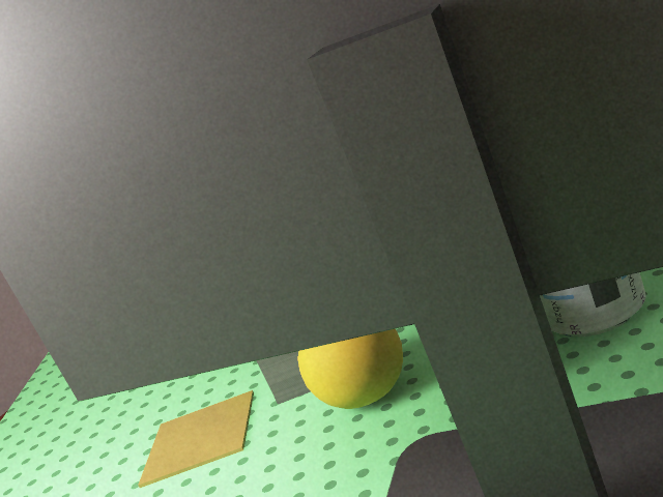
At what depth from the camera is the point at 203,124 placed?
1.280 feet

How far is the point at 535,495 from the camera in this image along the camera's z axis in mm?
399

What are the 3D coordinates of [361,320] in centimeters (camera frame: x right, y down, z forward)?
(1.5, 3.7, 41.4)

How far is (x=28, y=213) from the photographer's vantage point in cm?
44.0

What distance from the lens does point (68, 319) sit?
1.524 ft

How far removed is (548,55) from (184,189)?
0.187m

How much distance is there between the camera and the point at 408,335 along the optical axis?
70.7 centimetres

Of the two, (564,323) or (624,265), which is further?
(564,323)

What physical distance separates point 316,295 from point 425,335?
0.217ft

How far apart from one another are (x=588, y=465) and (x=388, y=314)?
0.122 metres

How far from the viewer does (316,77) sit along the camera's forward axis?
33.7cm

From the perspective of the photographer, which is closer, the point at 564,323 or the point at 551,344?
the point at 551,344

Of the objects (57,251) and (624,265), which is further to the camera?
(57,251)

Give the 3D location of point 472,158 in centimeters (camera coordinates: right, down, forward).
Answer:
(5.9, -3.7, 33.4)

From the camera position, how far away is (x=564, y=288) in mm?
377

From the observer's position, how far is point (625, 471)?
17.12 inches

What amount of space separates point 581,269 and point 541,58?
0.329 ft
